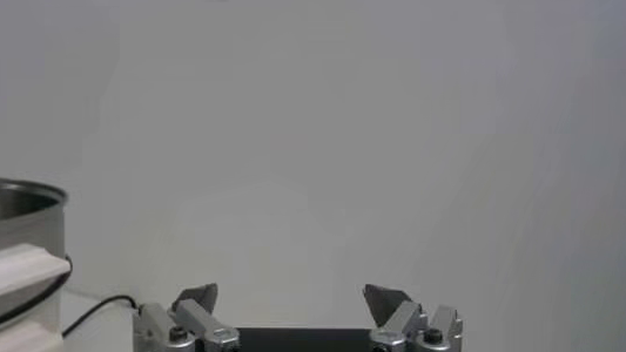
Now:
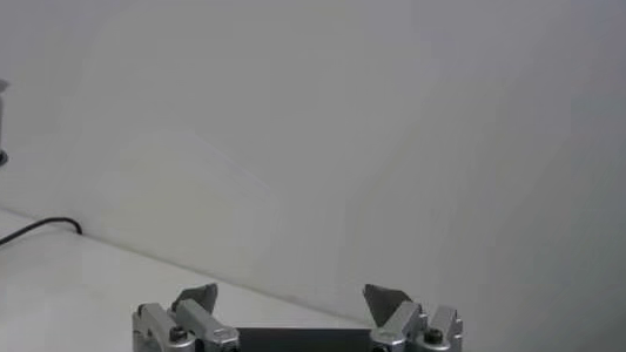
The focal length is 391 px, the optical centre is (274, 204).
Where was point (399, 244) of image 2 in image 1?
[465, 293]
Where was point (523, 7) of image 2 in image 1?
[566, 42]
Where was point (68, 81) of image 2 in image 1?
[112, 162]
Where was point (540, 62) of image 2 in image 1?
[594, 95]
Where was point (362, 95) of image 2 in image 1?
[406, 147]
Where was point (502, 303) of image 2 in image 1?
[587, 347]
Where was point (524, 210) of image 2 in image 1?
[598, 248]
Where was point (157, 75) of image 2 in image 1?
[197, 148]
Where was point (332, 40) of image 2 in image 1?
[369, 97]
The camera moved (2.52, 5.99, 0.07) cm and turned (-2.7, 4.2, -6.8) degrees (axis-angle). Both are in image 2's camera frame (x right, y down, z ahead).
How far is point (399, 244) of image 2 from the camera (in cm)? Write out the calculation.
In image 1: (465, 293)
Lens distortion: small
Without the rotation = (465, 293) rotated by (2.7, -4.2, 6.8) degrees = (419, 291)
Disparity in y = 291 − 244 = 47 px
Pixels from centre = 291 − 204 = 87 px
Depth = (focal length × move down − pixels from centre × move ahead) / disparity = (391 × 5.99 − 87 × 0.07) / 47 = (2342.09 − 6.09) / 47 = 2336 / 47 = 49.7 cm
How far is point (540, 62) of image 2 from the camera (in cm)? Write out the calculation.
In image 1: (594, 95)
Lens distortion: small
Without the rotation = (594, 95) rotated by (2.7, -4.2, 6.8) degrees = (563, 117)
Disparity in y = 117 − 62 = 55 px
Pixels from centre = 117 − 204 = -87 px
Depth = (focal length × move down − pixels from centre × move ahead) / disparity = (391 × 5.99 − (-87) × 0.07) / 55 = (2342.09 − (-6.09)) / 55 = 2348.18 / 55 = 42.7 cm
